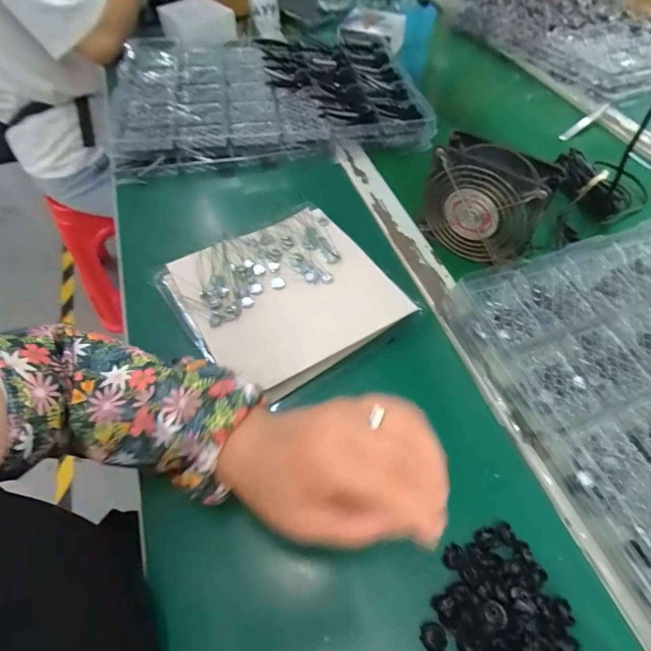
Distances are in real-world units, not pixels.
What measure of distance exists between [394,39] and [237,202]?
1.690 feet

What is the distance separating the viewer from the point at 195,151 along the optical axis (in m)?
0.546

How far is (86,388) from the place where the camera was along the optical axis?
281 millimetres

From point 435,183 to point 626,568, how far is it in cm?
36.9

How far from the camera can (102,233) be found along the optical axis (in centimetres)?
107.0

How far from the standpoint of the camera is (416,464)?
20.8 centimetres

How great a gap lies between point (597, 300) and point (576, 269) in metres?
0.038

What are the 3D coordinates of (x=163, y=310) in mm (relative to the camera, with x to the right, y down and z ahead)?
(-224, -21, 549)

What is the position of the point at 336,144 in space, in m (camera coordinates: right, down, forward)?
(0.015, -0.258, 0.567)

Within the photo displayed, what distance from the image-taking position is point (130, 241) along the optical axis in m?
0.592

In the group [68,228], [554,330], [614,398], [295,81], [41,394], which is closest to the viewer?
[41,394]

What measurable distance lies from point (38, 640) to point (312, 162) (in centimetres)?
63.9

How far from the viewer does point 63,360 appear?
281 mm

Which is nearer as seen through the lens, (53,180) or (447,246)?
(447,246)

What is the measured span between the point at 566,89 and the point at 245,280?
732 millimetres

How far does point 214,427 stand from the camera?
0.243 meters

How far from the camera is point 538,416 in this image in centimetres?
33.7

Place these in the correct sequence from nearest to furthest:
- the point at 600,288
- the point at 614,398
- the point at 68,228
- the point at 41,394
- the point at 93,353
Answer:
1. the point at 41,394
2. the point at 93,353
3. the point at 614,398
4. the point at 600,288
5. the point at 68,228

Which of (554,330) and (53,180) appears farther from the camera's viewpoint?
(53,180)

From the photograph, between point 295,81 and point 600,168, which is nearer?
point 600,168

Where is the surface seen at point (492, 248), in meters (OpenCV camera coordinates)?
(0.184, -0.085, 0.441)

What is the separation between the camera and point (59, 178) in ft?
3.034

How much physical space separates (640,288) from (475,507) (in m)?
0.274
